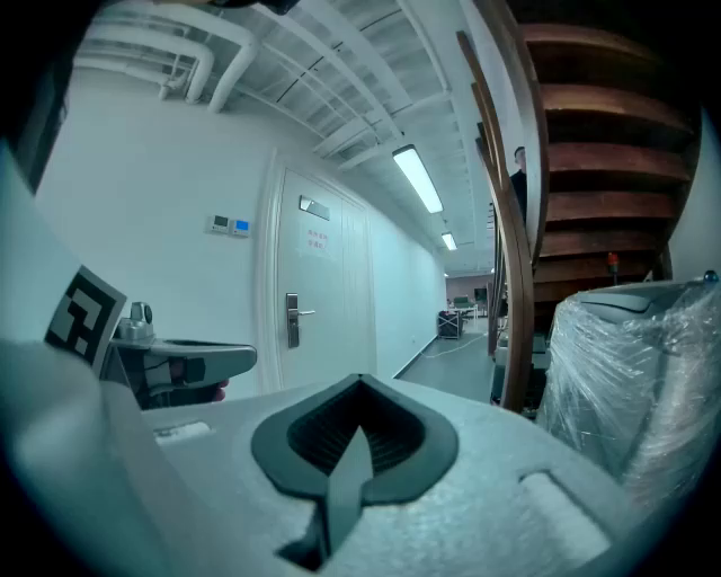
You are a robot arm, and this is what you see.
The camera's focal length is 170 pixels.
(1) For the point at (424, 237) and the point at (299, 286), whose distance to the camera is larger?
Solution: the point at (424, 237)
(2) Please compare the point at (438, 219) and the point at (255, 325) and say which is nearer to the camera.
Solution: the point at (255, 325)
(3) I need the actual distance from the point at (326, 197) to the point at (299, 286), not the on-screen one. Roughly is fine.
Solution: roughly 0.7 m
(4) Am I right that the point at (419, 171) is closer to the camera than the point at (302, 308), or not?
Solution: nope
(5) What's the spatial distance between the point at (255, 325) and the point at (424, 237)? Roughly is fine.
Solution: roughly 3.4 m
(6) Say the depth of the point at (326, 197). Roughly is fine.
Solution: roughly 1.2 m
